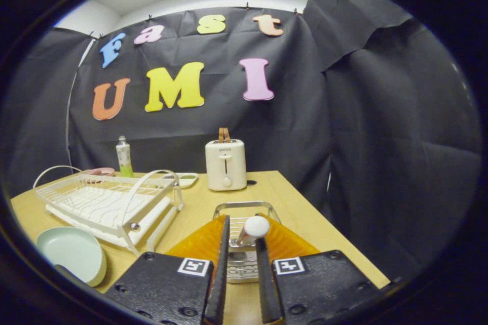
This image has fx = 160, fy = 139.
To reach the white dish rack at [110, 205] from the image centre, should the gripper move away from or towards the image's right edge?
away from

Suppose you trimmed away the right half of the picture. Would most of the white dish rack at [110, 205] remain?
yes

